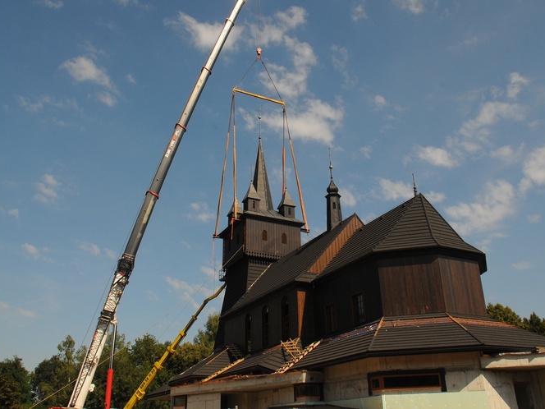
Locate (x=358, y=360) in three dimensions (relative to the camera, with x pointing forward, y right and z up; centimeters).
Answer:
(2040, 356, -646)

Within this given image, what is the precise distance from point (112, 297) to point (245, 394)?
11061mm

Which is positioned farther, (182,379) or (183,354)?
(183,354)

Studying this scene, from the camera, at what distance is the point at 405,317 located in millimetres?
21661

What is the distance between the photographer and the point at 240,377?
2556 cm

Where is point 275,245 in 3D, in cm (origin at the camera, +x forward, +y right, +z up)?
(3956, 23, -328)

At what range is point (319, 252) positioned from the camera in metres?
29.9

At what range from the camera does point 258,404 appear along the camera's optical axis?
87.0 feet

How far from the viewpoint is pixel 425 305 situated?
21863 millimetres

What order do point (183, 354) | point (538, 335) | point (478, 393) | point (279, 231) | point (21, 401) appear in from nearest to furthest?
point (478, 393)
point (538, 335)
point (279, 231)
point (183, 354)
point (21, 401)

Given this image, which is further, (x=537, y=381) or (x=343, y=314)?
(x=343, y=314)

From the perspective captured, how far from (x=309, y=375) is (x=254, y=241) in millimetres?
17084

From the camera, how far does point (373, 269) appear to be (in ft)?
76.8

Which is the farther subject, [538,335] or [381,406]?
[538,335]

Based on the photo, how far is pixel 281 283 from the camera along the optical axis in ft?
96.0

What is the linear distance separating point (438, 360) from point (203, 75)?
18.2 m

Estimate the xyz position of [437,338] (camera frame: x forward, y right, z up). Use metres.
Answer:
(19.43, 6.51, -5.31)

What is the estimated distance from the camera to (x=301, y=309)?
89.6 feet

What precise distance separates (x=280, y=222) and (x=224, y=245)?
18.6ft

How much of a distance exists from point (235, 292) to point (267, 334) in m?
8.93

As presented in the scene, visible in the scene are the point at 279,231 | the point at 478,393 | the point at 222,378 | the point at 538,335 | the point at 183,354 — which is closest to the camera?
the point at 478,393

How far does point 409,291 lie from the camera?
22.3m

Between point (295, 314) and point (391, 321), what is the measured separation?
7012 millimetres
